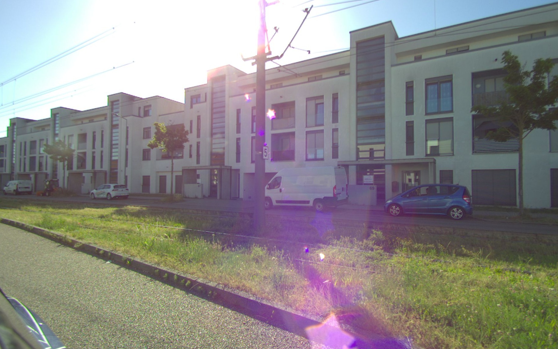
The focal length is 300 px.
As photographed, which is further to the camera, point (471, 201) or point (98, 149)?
point (98, 149)

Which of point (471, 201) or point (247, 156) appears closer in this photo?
point (471, 201)

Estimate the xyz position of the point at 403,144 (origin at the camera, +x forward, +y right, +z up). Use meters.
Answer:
(21.70, 8.86, 2.10)

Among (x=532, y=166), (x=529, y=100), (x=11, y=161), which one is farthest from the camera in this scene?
(x=11, y=161)

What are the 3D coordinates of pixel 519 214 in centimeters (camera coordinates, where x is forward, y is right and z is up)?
(1478, 1157, -187)

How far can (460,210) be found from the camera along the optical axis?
13.2 metres

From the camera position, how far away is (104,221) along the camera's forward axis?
37.5 ft

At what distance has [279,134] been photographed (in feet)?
89.5

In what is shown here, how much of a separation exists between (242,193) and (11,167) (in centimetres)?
5415

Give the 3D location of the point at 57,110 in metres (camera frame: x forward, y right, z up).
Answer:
(47.54, -35.30, 9.92)

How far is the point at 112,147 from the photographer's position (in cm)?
4061

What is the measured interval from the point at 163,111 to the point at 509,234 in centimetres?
3896

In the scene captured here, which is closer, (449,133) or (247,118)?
(449,133)

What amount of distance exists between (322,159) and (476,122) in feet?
36.2

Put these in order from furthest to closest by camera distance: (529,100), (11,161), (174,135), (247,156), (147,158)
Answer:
(11,161), (147,158), (247,156), (174,135), (529,100)

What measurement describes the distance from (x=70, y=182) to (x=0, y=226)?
34.5m

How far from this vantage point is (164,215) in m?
14.2

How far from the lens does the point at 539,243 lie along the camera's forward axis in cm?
757

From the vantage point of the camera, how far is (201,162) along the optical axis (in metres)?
32.2

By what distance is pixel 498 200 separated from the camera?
1883cm

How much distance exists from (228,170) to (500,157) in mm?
20185

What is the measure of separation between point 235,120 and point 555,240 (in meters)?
25.7

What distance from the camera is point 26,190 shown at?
38194mm
